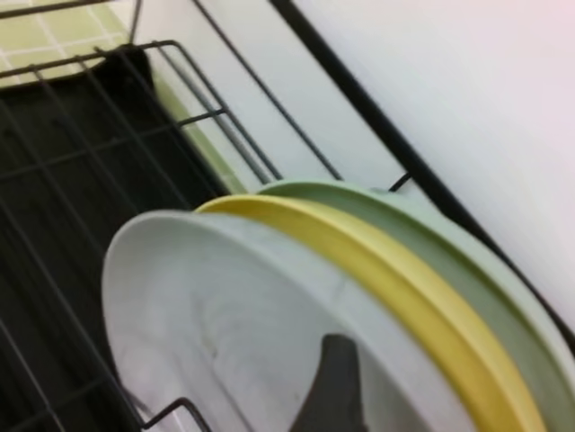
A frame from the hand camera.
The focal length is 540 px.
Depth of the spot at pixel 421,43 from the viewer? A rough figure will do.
24 centimeters.
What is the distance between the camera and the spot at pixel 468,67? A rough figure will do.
22 centimeters.
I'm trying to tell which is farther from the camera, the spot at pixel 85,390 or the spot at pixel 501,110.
The spot at pixel 85,390.
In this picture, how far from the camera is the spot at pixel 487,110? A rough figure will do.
23 centimeters.
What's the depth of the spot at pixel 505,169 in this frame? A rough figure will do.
23 centimeters.
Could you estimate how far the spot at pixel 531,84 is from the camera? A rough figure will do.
21 centimeters.
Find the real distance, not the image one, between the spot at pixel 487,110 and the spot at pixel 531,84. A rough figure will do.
2 centimeters.
